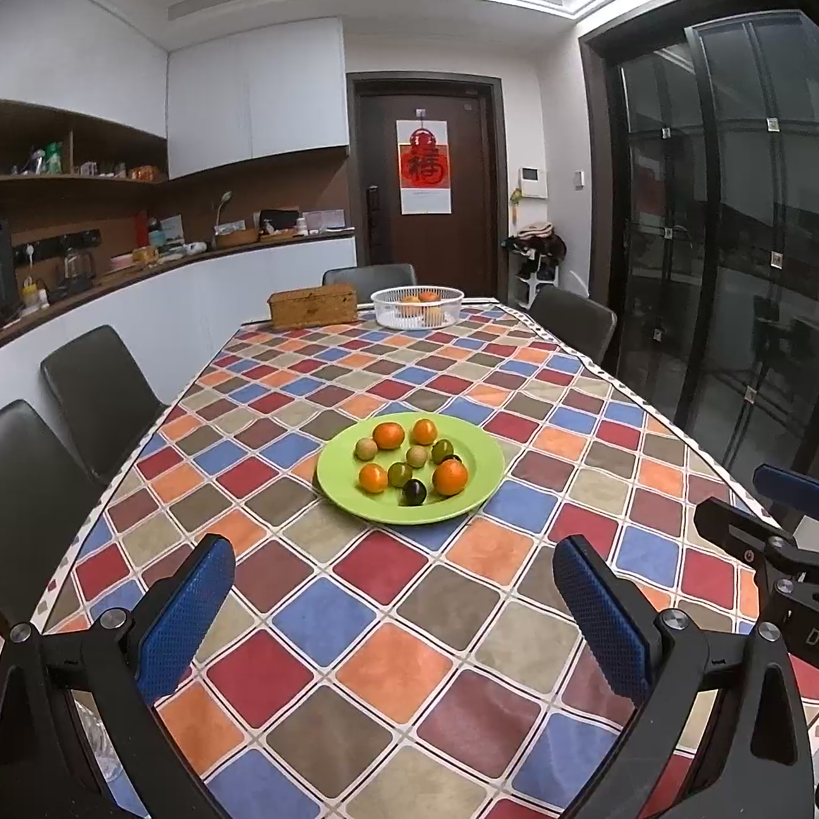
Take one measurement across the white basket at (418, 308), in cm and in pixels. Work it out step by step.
Real size ≈ 24.0 cm
Edges: (372, 308), (461, 305)
Size in the image = √((461 − 372)² + (308 − 305)²) = 89 px
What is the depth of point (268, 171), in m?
1.872
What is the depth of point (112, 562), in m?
0.340
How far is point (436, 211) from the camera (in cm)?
228.7
